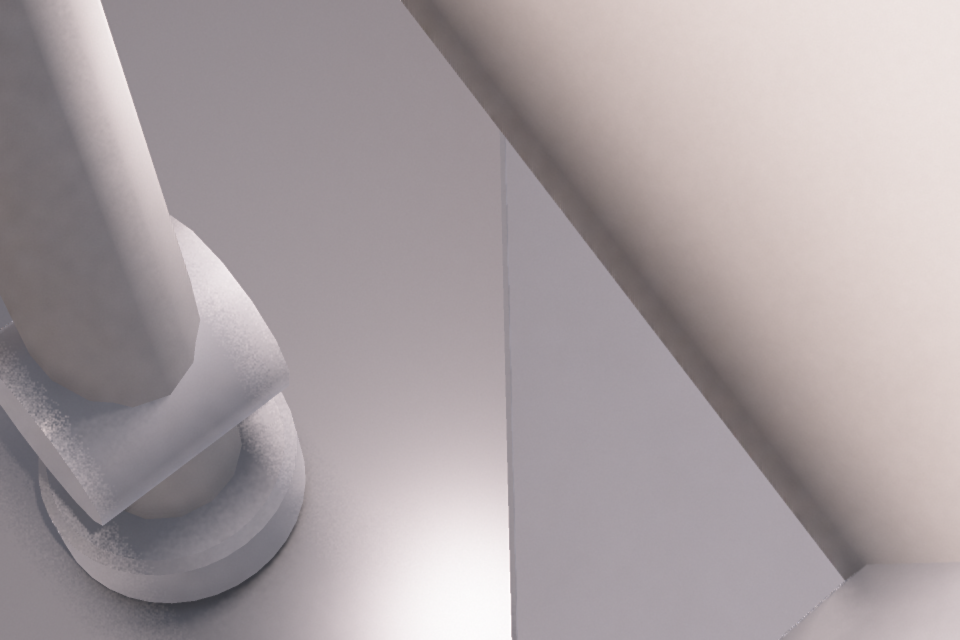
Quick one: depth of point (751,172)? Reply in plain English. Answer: Close to 16.0 cm.
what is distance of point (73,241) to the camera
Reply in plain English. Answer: Point (73,241) sits about 54.0 cm away.
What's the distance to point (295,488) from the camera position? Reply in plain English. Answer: The depth is 72.3 cm.
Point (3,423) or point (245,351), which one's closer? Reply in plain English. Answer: The closer one is point (245,351).
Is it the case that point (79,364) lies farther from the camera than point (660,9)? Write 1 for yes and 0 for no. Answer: 1
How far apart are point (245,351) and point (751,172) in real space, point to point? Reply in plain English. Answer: About 49.3 cm.
